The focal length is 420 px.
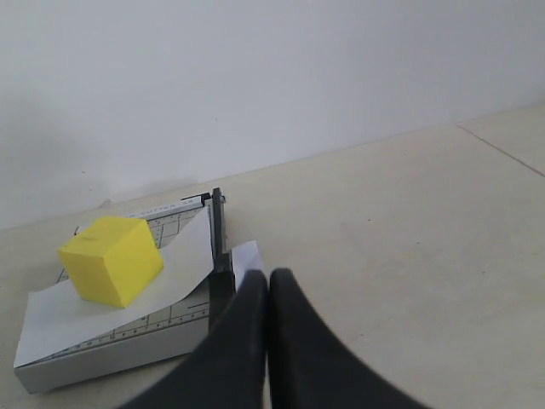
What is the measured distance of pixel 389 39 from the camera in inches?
24.76

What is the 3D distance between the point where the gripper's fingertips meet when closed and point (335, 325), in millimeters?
283

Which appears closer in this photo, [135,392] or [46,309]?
[135,392]

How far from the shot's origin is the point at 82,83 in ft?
2.00

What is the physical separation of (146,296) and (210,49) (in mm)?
361

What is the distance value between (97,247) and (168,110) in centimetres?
30.0

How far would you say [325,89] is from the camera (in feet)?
2.14

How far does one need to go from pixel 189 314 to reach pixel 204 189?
0.32m

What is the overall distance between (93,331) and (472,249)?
37.4 cm

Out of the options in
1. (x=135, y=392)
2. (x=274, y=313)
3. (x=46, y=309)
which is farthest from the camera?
(x=46, y=309)

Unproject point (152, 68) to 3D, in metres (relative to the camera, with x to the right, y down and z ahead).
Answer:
(-0.166, -0.162, 0.610)

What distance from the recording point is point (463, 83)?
67.3cm

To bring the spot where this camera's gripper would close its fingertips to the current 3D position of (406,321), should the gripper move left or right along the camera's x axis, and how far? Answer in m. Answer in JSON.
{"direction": "right", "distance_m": 0.120}

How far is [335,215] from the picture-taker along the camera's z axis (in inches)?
21.11

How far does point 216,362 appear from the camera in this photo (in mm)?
72

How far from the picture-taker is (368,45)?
630 millimetres

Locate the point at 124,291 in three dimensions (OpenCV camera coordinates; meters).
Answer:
(-0.136, 0.105, 0.401)

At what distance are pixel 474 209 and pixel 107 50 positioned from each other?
52.0 cm

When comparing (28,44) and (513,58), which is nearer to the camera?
(28,44)

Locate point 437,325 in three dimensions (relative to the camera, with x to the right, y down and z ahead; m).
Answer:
(0.143, 0.123, 0.359)

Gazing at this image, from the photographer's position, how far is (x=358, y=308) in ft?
1.29

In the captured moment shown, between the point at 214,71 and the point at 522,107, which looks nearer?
the point at 214,71

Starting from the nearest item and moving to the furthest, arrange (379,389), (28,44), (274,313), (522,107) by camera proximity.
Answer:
(379,389)
(274,313)
(28,44)
(522,107)

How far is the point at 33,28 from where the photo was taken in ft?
1.87

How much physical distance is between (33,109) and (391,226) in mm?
526

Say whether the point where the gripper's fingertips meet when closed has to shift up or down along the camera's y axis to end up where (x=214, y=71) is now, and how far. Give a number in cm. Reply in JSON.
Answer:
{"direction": "up", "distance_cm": 19.6}

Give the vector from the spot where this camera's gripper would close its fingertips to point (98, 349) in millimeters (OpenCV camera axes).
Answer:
(-145, 110, 242)
